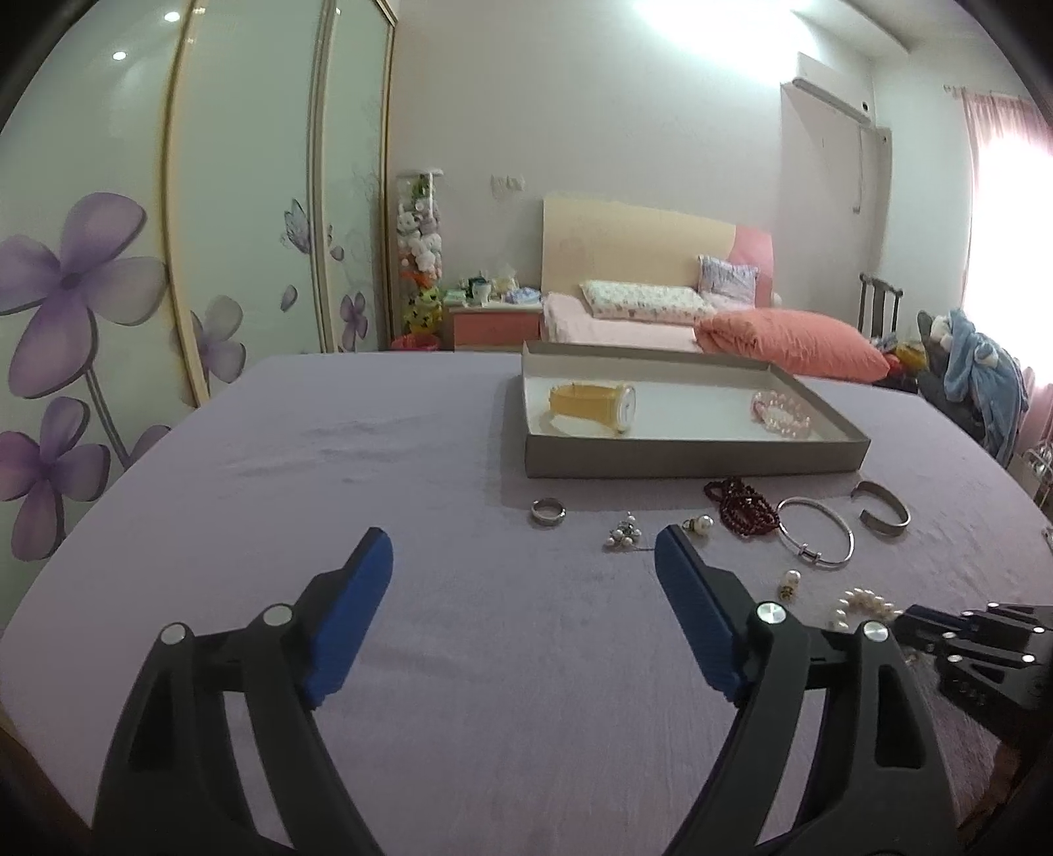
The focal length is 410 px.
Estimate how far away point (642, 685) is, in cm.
14.9
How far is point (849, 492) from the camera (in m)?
0.266
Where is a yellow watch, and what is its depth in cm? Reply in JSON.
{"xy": [609, 405], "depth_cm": 31.5}
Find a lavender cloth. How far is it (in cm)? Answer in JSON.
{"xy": [524, 700], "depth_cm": 14.4}
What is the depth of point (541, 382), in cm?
42.7
